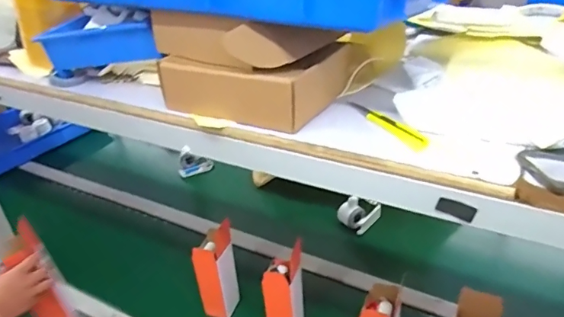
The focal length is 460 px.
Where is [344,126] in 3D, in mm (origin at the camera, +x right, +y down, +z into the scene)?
(81, -42, 592)

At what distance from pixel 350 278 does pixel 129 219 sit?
679 millimetres

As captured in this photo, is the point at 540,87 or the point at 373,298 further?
the point at 373,298

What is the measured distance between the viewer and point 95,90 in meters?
0.805

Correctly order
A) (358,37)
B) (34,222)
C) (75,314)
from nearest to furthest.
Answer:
(358,37) < (75,314) < (34,222)

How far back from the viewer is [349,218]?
4.074 ft

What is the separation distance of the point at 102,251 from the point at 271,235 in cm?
51.8

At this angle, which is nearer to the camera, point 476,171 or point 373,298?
point 476,171

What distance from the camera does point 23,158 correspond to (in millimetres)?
1745

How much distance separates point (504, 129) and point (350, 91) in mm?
221

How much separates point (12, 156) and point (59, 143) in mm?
193

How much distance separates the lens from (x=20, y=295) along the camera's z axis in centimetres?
82.0

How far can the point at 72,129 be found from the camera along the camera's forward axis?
181.9 centimetres

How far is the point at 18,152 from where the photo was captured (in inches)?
65.39

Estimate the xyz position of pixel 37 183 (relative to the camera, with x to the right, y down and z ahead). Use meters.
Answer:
(-0.843, 0.085, 1.590)

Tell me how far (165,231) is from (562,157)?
1.087 metres

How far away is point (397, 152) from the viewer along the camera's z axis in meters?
0.526

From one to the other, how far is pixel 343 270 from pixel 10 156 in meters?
1.266

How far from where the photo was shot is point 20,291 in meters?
0.822

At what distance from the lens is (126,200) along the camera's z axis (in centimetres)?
140.0

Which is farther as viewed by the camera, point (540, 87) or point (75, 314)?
point (75, 314)

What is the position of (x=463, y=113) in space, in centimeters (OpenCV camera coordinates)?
(21.4, -5.3, 54.6)

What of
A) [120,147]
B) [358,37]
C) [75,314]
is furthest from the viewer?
[120,147]
